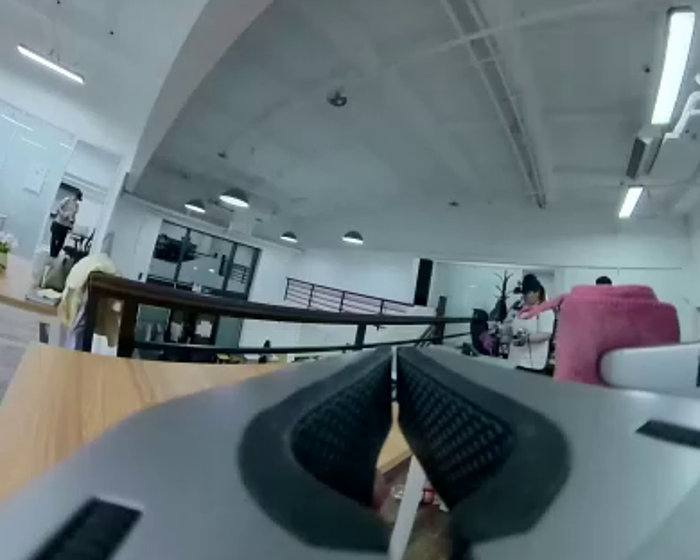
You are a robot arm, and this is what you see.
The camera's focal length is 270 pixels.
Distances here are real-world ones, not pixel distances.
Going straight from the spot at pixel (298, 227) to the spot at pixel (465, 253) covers 4.36 metres.
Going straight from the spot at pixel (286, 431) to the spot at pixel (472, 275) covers 6.17 metres.
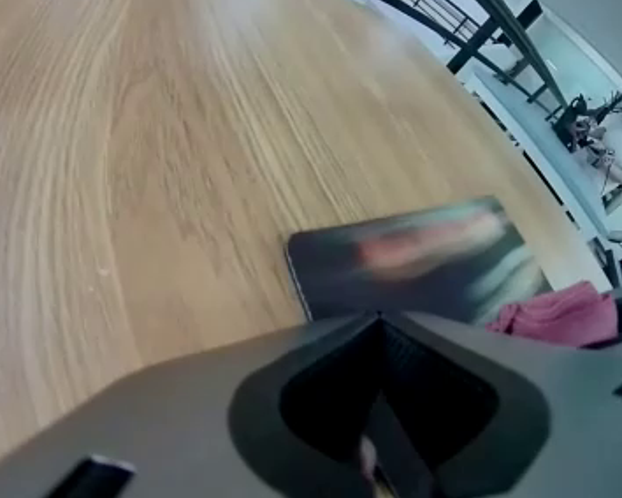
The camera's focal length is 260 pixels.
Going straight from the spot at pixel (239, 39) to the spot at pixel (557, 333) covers 0.30 metres.
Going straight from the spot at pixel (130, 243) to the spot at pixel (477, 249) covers 0.20 metres.
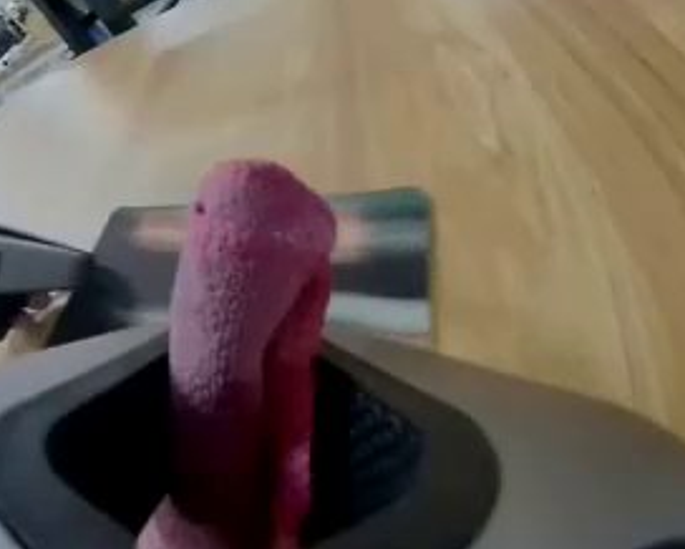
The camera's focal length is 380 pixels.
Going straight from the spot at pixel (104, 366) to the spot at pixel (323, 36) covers 0.33 metres.
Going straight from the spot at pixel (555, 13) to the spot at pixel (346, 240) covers 0.22 metres.
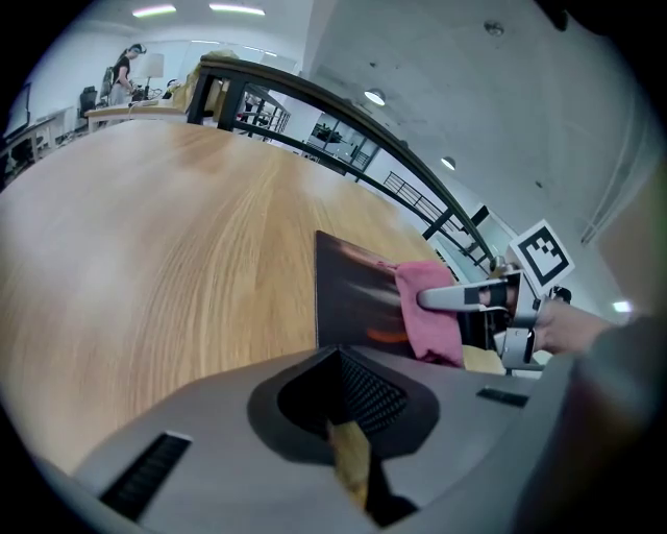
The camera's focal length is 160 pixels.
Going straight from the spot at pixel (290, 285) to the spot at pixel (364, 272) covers 0.10 metres.
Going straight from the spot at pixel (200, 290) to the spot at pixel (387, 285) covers 0.20 metres.
